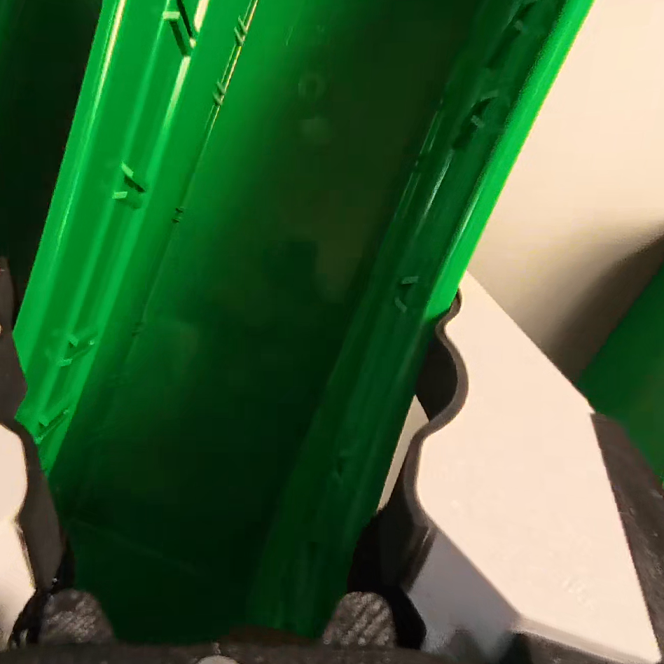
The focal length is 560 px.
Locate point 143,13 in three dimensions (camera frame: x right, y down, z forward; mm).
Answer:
(-44, -74, 119)

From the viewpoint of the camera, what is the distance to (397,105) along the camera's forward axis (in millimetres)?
208

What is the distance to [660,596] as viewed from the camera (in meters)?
0.074

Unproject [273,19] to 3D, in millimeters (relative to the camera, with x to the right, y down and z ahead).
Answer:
(-24, -115, 200)

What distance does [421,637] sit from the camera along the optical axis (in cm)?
8.0

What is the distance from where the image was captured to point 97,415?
19.7 cm

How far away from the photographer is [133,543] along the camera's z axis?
0.217 meters

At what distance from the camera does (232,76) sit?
20.2 centimetres

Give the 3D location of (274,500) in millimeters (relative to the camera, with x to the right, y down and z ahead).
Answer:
(-26, 63, 219)

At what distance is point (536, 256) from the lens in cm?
30.1

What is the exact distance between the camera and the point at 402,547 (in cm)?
7.7

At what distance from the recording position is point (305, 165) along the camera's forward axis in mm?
209
